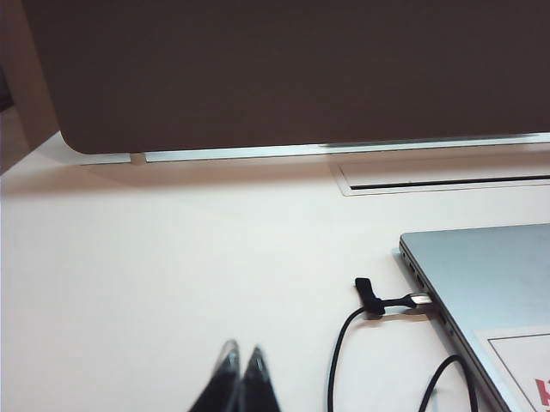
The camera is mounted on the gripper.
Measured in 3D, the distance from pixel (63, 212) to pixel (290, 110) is 34 centimeters.
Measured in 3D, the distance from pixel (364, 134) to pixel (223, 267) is 35 centimeters.
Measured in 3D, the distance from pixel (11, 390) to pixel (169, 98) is 41 centimeters.
